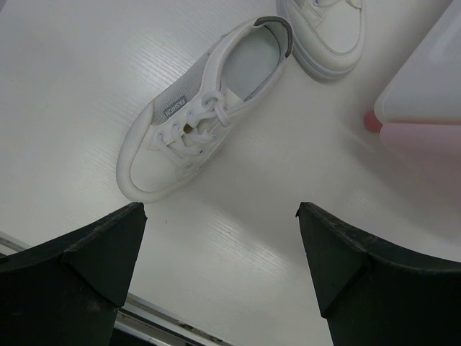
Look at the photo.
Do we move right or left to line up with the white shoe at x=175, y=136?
Left
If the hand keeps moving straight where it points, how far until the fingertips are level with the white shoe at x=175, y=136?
Roughly 12.2 centimeters
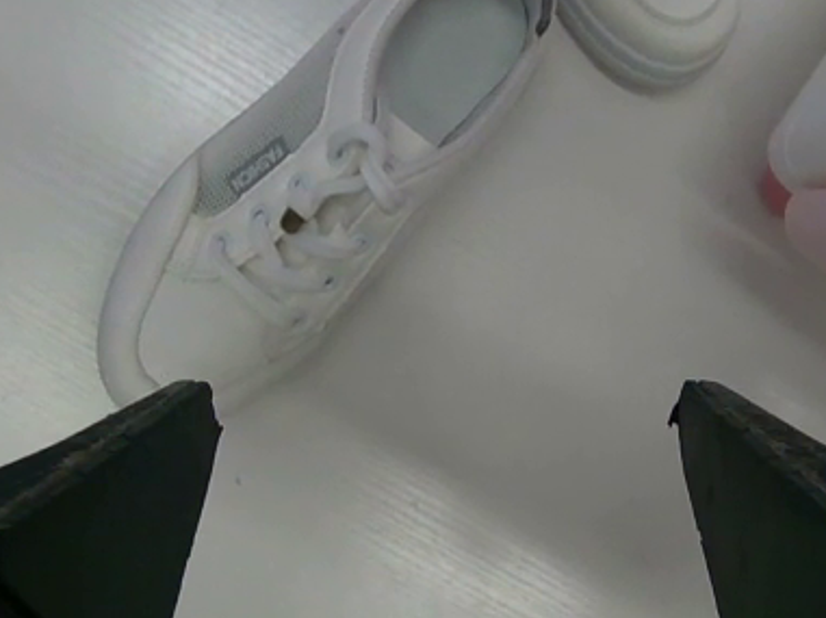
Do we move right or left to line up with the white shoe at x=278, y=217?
Left
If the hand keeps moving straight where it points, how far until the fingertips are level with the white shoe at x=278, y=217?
Roughly 13.8 centimeters
